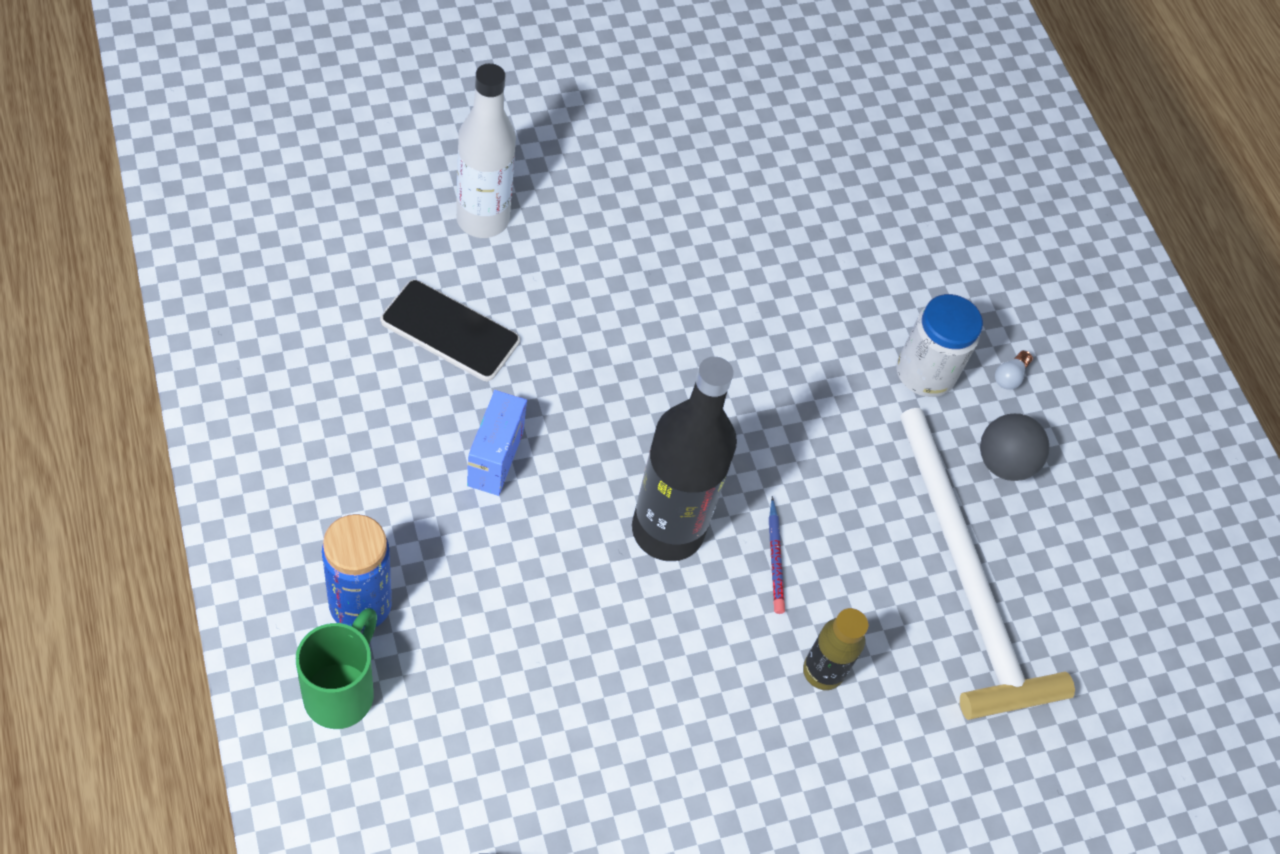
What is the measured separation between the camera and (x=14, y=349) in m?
2.652

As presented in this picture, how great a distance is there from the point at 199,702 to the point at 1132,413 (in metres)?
1.448

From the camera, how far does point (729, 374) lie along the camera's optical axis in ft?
4.375

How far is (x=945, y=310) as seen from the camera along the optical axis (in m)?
1.634

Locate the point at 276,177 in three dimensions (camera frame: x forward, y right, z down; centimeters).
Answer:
(175.4, -40.7, -28.0)

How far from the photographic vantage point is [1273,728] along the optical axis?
1.560 m

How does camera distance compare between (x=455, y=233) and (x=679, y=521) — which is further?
(x=455, y=233)

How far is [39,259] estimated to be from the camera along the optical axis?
2.747 m

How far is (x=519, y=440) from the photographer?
1614mm

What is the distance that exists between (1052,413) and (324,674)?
0.828 meters

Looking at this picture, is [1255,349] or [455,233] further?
[1255,349]

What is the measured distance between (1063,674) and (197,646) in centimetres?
142.2

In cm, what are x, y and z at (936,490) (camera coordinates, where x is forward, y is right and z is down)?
(162.5, 30.8, 6.6)

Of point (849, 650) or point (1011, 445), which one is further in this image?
point (1011, 445)

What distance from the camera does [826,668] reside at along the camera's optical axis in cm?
148.0

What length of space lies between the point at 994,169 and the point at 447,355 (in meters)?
0.712

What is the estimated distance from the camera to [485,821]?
142.0cm
